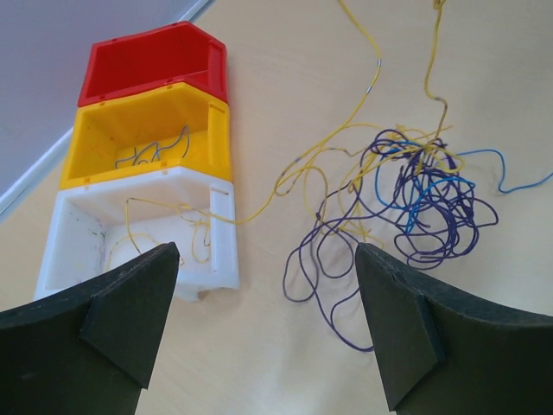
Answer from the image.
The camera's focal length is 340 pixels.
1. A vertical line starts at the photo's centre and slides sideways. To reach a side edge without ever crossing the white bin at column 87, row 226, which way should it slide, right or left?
Right
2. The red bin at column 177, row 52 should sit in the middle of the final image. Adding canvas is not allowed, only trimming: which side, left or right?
Right
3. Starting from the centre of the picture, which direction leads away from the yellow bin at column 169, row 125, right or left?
Right
